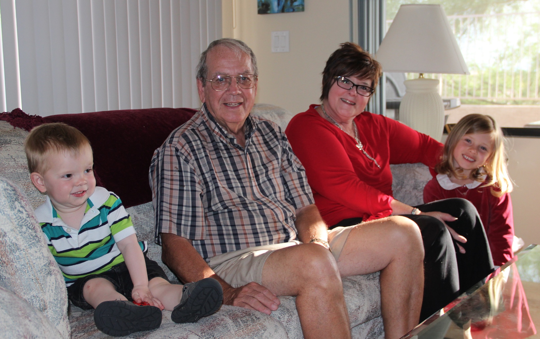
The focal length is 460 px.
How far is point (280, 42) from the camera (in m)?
3.06
